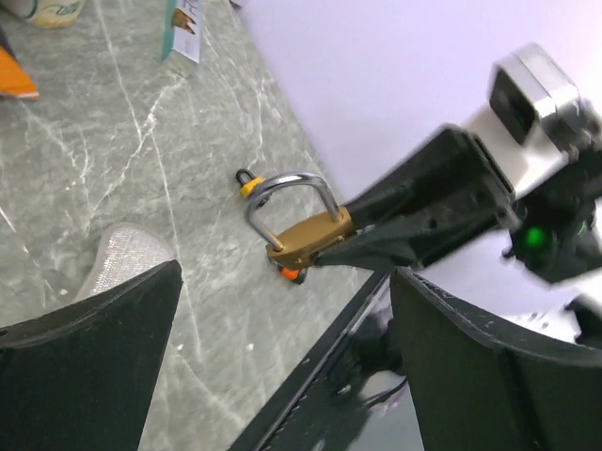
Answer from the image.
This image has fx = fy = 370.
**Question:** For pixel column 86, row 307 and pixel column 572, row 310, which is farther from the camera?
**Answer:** pixel column 572, row 310

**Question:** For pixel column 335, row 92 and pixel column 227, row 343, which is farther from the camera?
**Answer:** pixel column 335, row 92

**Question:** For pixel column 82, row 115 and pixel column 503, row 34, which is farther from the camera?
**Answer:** pixel column 503, row 34

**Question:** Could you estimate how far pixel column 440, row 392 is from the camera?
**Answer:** 0.093 meters

